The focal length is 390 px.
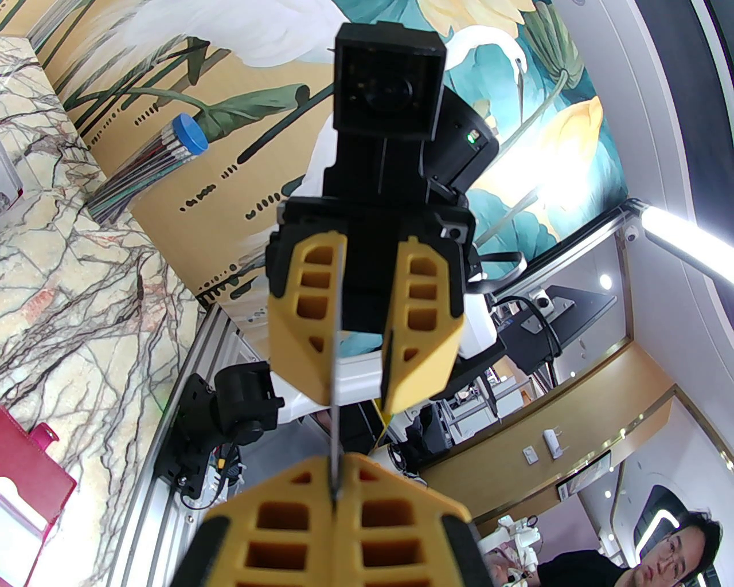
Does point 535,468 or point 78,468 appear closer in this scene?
point 78,468

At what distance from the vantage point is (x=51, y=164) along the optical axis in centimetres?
43.1

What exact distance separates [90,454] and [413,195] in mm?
379

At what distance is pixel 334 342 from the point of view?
0.380ft

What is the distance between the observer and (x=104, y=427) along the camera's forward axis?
337mm

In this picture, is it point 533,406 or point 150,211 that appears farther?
point 533,406

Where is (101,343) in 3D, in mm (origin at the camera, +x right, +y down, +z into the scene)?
(-283, 75, 400)

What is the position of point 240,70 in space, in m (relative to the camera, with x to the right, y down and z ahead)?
(-0.158, -0.362, 0.567)

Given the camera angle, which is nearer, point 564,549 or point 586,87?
point 586,87

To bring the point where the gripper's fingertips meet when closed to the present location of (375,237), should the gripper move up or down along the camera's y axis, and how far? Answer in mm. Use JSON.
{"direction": "up", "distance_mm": 66}

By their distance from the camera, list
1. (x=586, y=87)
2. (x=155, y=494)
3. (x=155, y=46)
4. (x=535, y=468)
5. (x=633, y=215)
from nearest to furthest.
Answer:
(x=155, y=494)
(x=155, y=46)
(x=586, y=87)
(x=633, y=215)
(x=535, y=468)

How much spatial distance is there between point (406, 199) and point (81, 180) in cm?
55.1

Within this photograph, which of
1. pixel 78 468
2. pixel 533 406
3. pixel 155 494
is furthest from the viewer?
pixel 533 406

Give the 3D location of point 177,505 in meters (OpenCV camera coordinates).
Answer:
(-0.184, 0.264, 0.364)

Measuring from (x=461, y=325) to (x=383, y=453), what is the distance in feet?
2.681

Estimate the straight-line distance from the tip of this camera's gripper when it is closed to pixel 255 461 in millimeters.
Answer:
539

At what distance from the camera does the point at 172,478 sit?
0.381 m

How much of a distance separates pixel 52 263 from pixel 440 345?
462 millimetres

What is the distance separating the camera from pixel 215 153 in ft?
2.044

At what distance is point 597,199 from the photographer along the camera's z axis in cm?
67.6

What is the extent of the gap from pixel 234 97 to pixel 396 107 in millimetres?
552

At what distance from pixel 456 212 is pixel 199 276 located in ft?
2.030

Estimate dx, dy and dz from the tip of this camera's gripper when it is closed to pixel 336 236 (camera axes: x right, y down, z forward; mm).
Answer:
(6, -63, 56)

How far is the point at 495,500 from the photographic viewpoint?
2481 mm

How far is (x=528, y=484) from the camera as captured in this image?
7.914ft

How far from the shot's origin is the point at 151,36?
0.519 meters

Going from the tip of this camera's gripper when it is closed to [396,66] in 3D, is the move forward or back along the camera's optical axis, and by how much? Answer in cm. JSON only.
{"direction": "forward", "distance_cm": 2.9}
